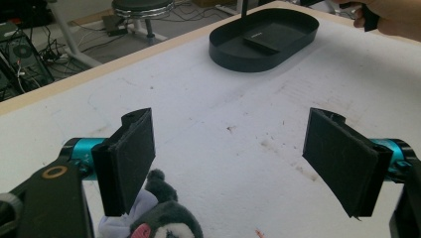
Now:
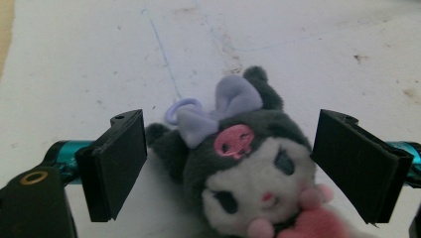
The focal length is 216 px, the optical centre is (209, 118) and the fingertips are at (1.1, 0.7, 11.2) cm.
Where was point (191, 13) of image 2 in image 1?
[104, 131]
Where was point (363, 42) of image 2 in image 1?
[231, 115]
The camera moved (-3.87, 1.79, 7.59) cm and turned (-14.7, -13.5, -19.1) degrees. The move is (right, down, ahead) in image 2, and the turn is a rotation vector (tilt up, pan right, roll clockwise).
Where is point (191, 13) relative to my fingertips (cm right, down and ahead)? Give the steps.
Match in image 1: (104, 131)
Lens distortion: small
Without the rotation = (104, 131) rotated by (14.7, 13.5, 19.1) degrees = (169, 51)
Parallax in y = 51 - 13 = 38 px
Pixels from centre = 51 - 118 = -67 px
Depth = (focal length · move down - pixels from centre · move ahead) / parallax = (216 · 1.79 - (-67) · 7.59) / 38 = (386.64 - (-508.53)) / 38 = 895.17 / 38 = 23.6 cm
Right of the camera = (x - centre x) · depth / focal length = (191 - 209) · 23.6 / 216 = -2.0 cm
Down from the camera = (y - centre y) · depth / focal length = (13 - 118) · 23.6 / 216 = -11.5 cm
Offset = (right, down, depth) - fingertips = (-2.0, -11.5, 23.6) - (1.1, 0.7, 11.2) = (-3.1, -12.2, 12.4) cm
Between the fingers? no
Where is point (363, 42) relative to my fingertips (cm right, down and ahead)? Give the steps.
Match in image 1: (231, 115)
Lens distortion: small
Without the rotation = (231, 115) rotated by (14.7, 13.5, 19.1) degrees = (295, 74)
Parallax in x = 295 - 363 = -68 px
Pixels from centre = 295 - 209 = 86 px
Depth = (focal length · move right - pixels from centre · move ahead) / parallax = (216 · (-3.87) - 86 · 7.59) / (-68) = (-835.92 - 652.74) / (-68) = -1488.66 / (-68) = 21.9 cm
Right of the camera ≈ 15.9 cm
Down from the camera ≈ -7.8 cm
Offset = (right, down, depth) - fingertips = (15.9, -7.8, 21.9) - (1.1, 0.7, 11.2) = (14.8, -8.5, 10.7) cm
Between the fingers? no
